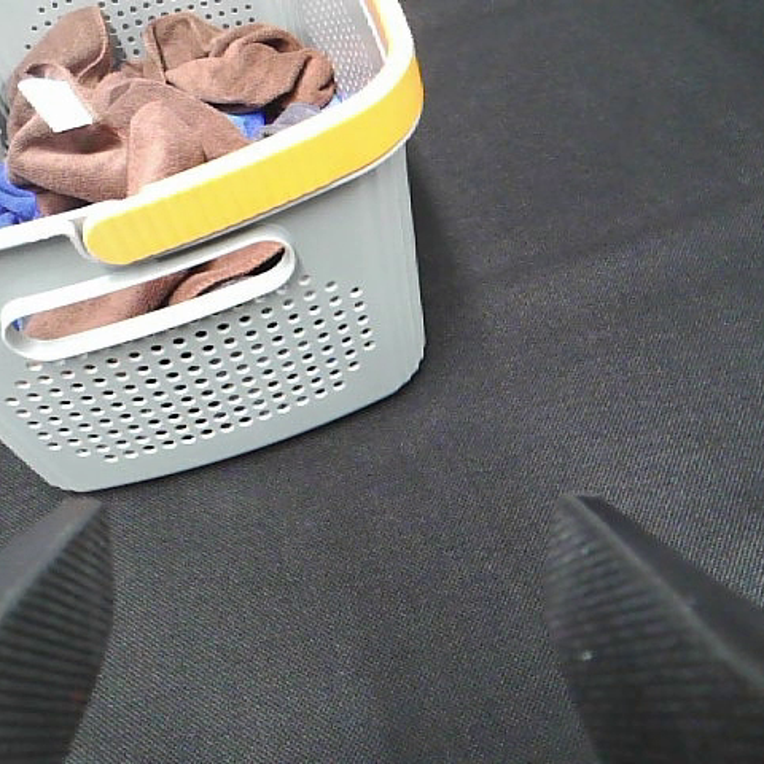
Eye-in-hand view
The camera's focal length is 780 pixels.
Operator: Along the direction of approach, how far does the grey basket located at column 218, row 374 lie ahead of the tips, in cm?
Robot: 24
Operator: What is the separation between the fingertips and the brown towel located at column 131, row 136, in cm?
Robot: 34
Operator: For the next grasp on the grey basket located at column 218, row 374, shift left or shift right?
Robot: left
